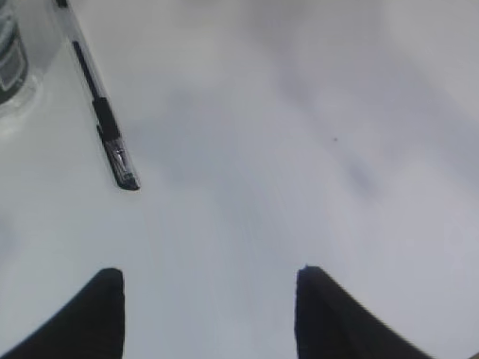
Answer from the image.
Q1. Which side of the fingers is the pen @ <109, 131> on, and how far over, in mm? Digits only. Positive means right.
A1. -66

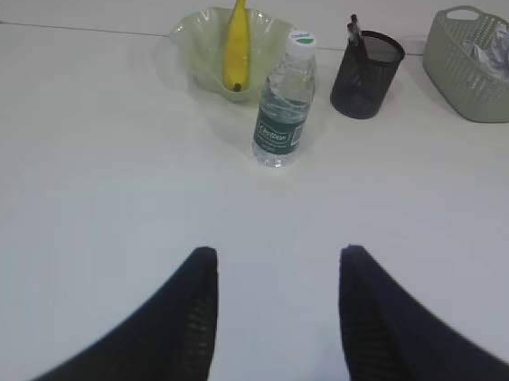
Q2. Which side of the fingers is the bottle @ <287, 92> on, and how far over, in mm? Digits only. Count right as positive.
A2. 14

